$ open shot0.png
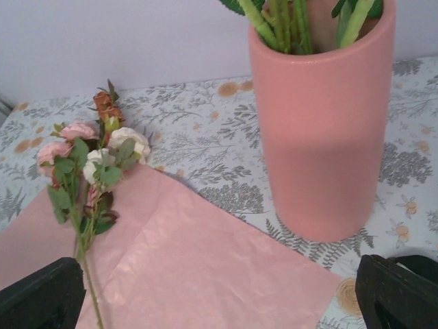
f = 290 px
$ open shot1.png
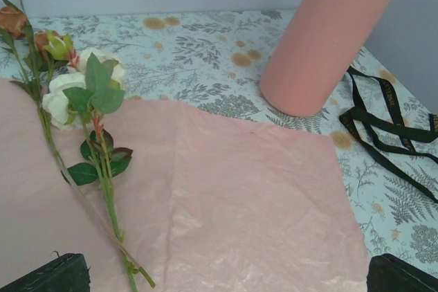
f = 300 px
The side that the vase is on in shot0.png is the right.
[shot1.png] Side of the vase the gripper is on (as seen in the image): left
